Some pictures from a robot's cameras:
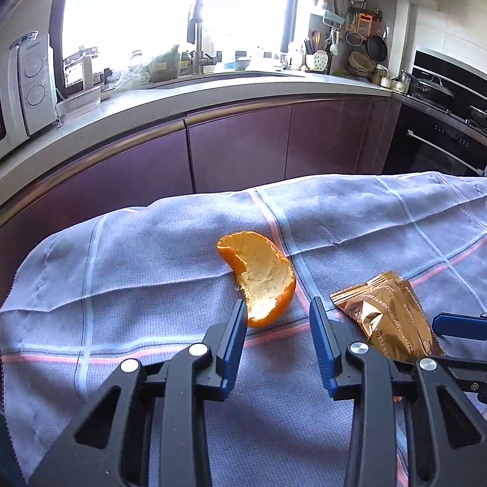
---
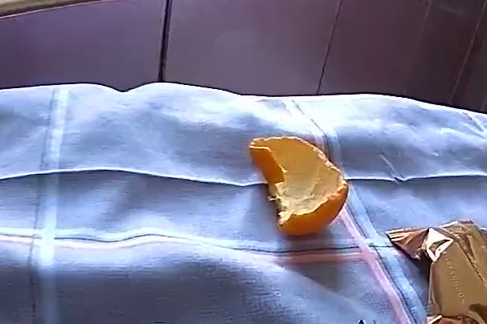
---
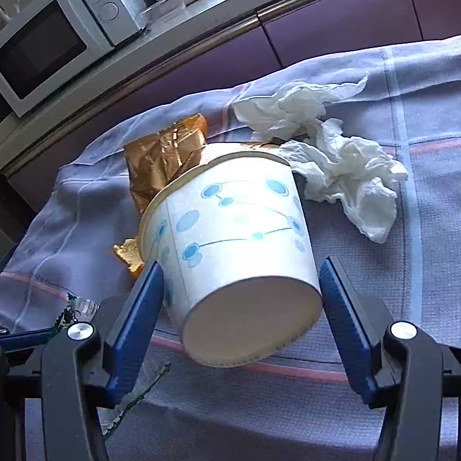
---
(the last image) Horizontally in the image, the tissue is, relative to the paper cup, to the right.
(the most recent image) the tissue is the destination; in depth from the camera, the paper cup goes farther
